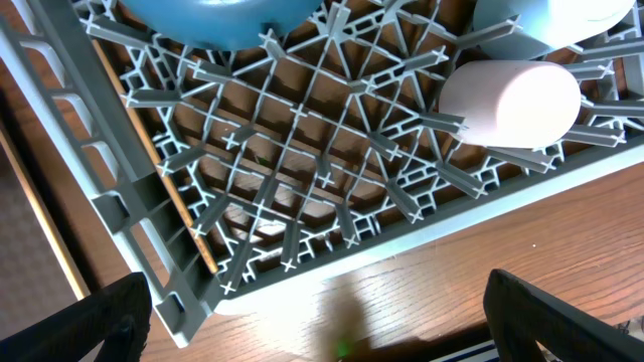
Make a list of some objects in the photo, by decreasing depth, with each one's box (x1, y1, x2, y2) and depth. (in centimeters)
1. gray plastic dish rack: [0, 0, 644, 347]; 33.4 cm
2. blue bowl: [121, 0, 322, 50]; 22.4 cm
3. white cup: [439, 60, 581, 149]; 21.7 cm
4. white cup: [473, 0, 634, 59]; 21.6 cm

